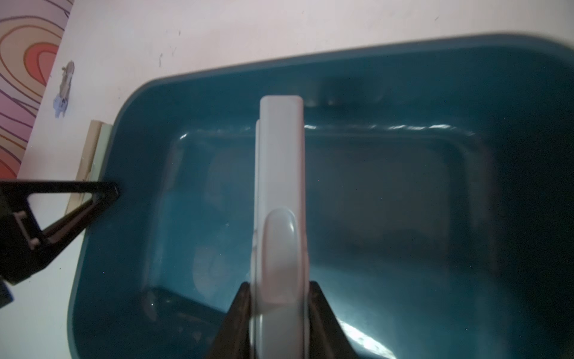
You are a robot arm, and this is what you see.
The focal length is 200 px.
Is the grey pruning pliers @ 279,171 located more distant from the camera compared to point 52,166?
A: Yes
B: No
Answer: B: No
Measured from the camera, is point 408,282 farther than point 297,101?
A: No
B: Yes
Answer: B: Yes
What's the distance to point 444,139 from the camera position?
A: 26.8 centimetres
B: 16.9 centimetres
Answer: B: 16.9 centimetres
